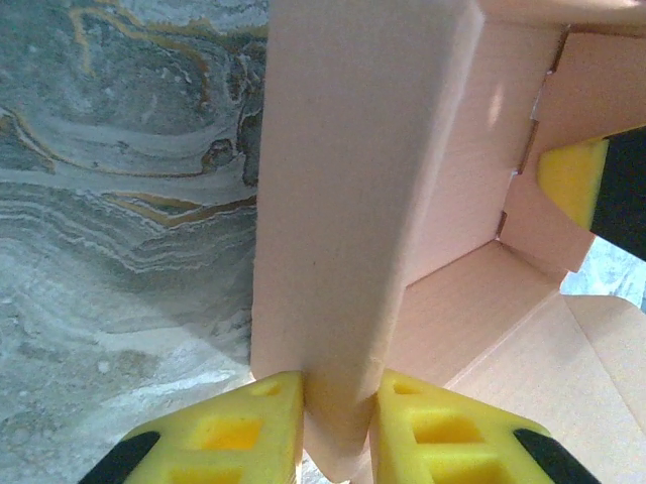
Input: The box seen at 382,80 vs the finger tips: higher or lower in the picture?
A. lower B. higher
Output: B.
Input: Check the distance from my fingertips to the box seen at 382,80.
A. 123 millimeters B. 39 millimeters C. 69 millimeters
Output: C.
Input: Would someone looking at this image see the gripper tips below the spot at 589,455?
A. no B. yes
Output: A.
